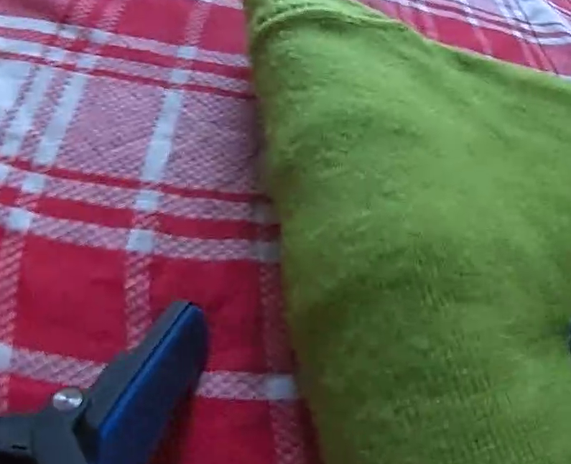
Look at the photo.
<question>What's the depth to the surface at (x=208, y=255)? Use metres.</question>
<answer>0.126 metres.</answer>
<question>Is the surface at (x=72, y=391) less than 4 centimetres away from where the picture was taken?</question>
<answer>No.</answer>
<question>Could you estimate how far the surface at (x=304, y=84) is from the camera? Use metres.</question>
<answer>0.138 metres.</answer>
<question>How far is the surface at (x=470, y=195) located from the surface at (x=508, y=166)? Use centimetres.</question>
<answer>3.1 centimetres.</answer>
